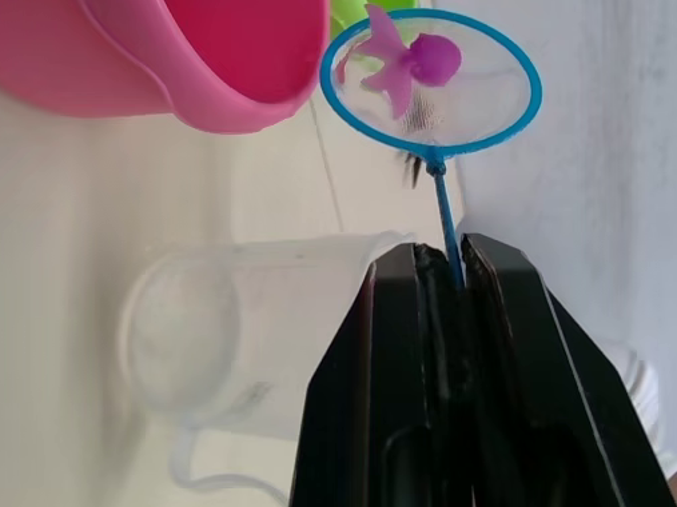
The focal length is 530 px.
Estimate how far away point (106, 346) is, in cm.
20.9
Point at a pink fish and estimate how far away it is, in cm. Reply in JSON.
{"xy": [430, 63], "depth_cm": 17.6}
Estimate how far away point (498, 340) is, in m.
0.065
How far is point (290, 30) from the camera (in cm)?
20.3
